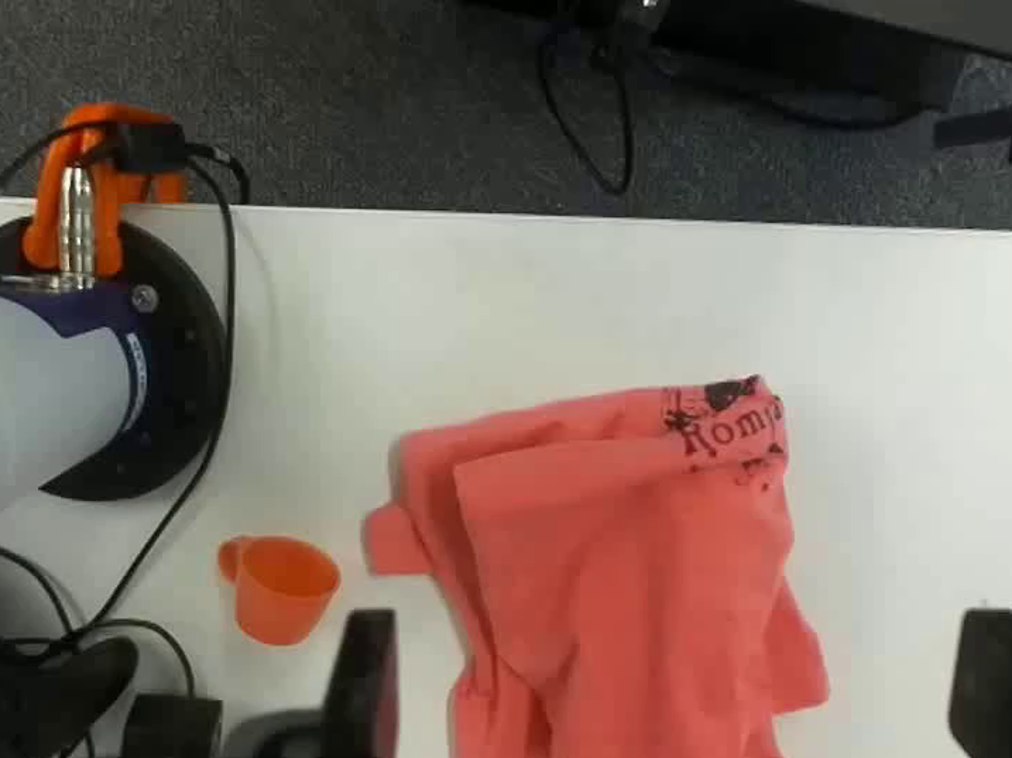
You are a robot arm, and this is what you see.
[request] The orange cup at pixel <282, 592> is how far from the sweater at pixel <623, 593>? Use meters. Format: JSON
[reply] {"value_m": 0.191}
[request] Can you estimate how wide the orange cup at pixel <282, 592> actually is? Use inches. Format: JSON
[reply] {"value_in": 2.4}
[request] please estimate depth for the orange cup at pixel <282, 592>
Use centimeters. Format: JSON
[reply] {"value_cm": 58.7}
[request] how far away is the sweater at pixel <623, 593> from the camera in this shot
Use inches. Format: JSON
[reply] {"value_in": 21.9}
